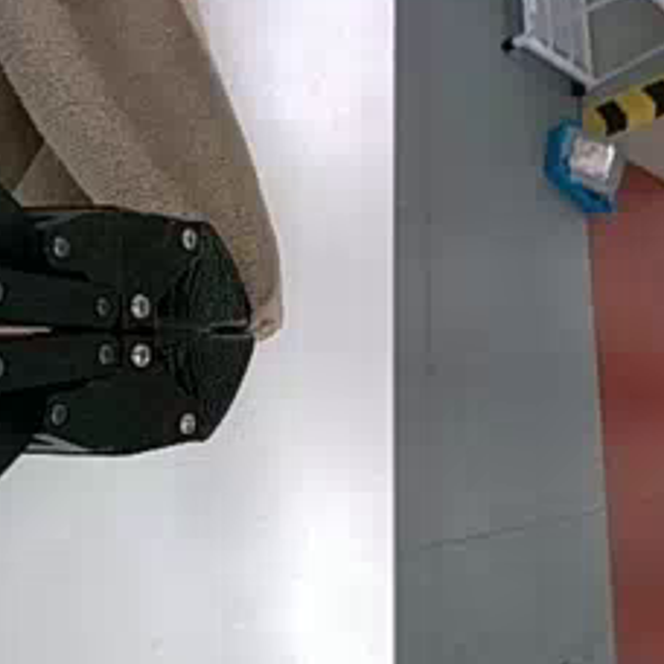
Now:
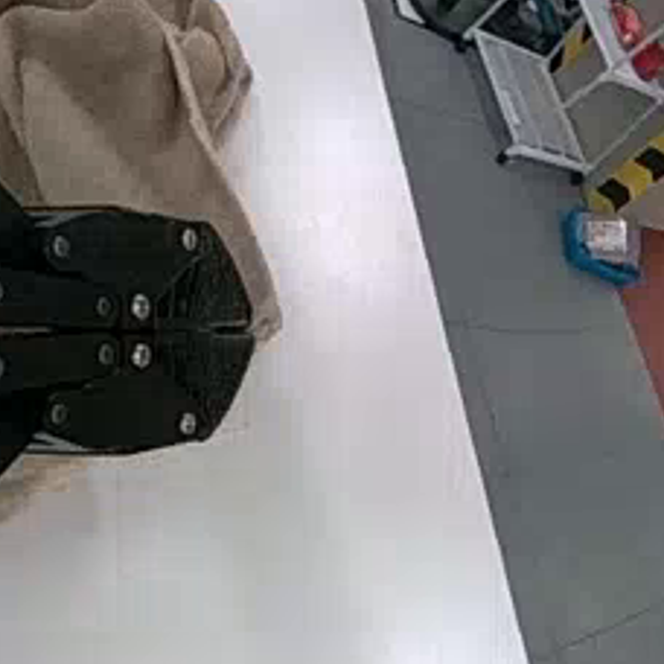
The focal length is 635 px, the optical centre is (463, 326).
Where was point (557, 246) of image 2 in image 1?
[539, 155]
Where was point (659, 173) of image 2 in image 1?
[663, 109]
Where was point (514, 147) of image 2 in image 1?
[523, 37]
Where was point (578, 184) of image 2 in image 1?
[577, 97]
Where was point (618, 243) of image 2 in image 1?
[601, 169]
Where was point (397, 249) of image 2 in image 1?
[364, 118]
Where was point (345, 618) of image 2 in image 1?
[208, 514]
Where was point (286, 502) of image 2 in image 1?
hidden
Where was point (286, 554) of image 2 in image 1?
hidden
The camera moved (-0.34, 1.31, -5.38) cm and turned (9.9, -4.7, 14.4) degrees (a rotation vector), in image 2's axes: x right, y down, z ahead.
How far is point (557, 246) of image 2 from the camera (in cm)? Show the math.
Match in image 1: (539, 155)
Lens distortion: small
With the camera's turn undone = (539, 155) rotated by (-9.9, 4.7, -14.4) degrees = (558, 247)
Disparity in x = 558 - 557 = 1 px, too small to triangulate
Estimated depth: about 218.4 cm
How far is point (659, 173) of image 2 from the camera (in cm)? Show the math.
Match in image 1: (663, 109)
Lens distortion: small
With the camera's turn undone = (663, 109) rotated by (-9.9, 4.7, -14.4) degrees = (664, 173)
Disparity in x = 664 - 659 = 5 px, too small to triangulate
Estimated depth: about 223.4 cm
